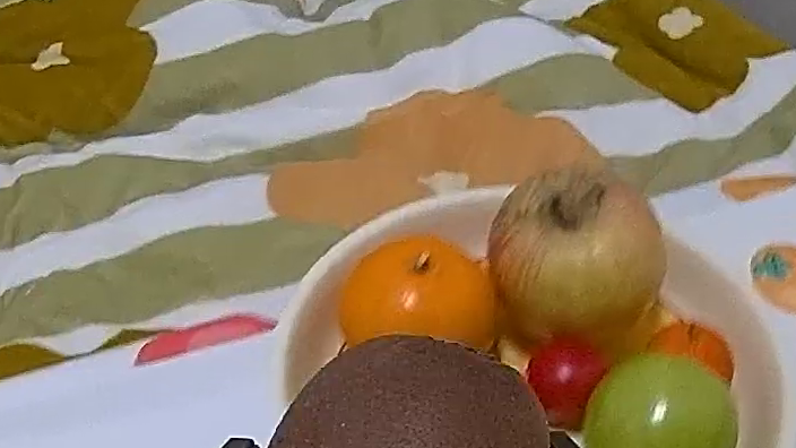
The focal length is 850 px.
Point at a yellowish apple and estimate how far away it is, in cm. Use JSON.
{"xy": [574, 252], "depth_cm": 30.6}
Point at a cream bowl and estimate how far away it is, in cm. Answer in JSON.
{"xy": [756, 350], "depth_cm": 31.2}
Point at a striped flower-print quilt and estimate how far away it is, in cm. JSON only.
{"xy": [72, 114], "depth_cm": 79.7}
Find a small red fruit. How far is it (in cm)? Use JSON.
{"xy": [565, 372], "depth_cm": 30.5}
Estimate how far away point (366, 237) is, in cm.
35.4
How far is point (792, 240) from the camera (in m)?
0.401
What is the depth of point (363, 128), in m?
0.767
